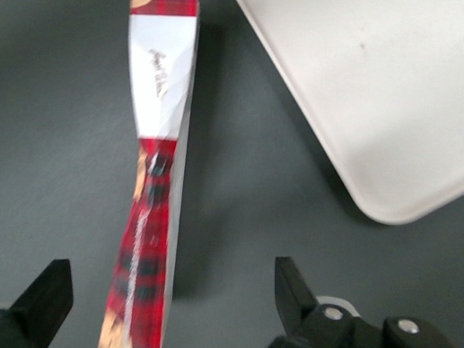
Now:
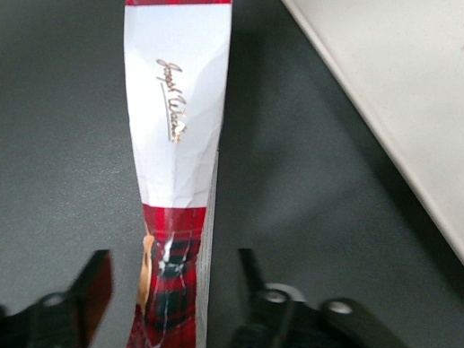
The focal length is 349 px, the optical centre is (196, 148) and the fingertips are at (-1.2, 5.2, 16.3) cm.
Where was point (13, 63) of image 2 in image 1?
[36, 39]
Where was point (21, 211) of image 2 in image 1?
[46, 149]
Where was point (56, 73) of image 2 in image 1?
[70, 49]
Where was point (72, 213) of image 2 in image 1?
[84, 152]
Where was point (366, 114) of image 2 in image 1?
[292, 88]
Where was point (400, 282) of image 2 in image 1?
[310, 205]
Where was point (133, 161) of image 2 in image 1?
[132, 112]
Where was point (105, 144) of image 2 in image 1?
[109, 103]
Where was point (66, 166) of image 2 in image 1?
[79, 118]
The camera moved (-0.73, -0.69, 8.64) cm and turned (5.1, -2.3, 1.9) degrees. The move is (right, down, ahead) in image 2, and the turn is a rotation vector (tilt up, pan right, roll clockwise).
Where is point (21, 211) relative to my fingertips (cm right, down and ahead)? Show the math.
In image 1: (46, 149)
Lens distortion: small
With the camera's turn undone = (46, 149) rotated by (-5.1, 2.3, -1.9) degrees = (62, 185)
Shift in x = 62 - 21 = 41 px
Pixels from centre = 62 - 196 = -134 px
Depth = (focal length * move right - pixels from centre * move ahead) / shift = (349 * (-0.73) - (-134) * 8.64) / 41 = (-254.77 - (-1157.76)) / 41 = 902.99 / 41 = 22.0 cm
Right of the camera = (x - centre x) * depth / focal length = (21 - 196) * 22.0 / 349 = -11.0 cm
Down from the camera = (y - centre y) * depth / focal length = (211 - 148) * 22.0 / 349 = 4.0 cm
From the fingertips = (right, down, depth) - fingertips = (-11.0, 4.0, 22.0) - (-1.2, 5.2, 16.3) = (-9.8, -1.2, 5.7) cm
Is that point where the fingertips would close? no
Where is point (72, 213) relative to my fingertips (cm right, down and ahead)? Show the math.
In image 1: (84, 152)
Lens distortion: small
With the camera's turn undone = (84, 152) rotated by (-5.1, 2.3, -1.9) degrees = (99, 186)
Shift in x = 99 - 72 = 27 px
Pixels from centre = 99 - 196 = -97 px
Depth = (focal length * move right - pixels from centre * move ahead) / shift = (349 * (-0.73) - (-97) * 8.64) / 27 = (-254.77 - (-838.08)) / 27 = 583.31 / 27 = 21.6 cm
Right of the camera = (x - centre x) * depth / focal length = (72 - 196) * 21.6 / 349 = -7.7 cm
Down from the camera = (y - centre y) * depth / focal length = (213 - 148) * 21.6 / 349 = 4.0 cm
From the fingertips = (right, down, depth) - fingertips = (-7.7, 4.0, 21.6) - (-1.2, 5.2, 16.3) = (-6.5, -1.2, 5.3) cm
Is that point where the fingertips would close? no
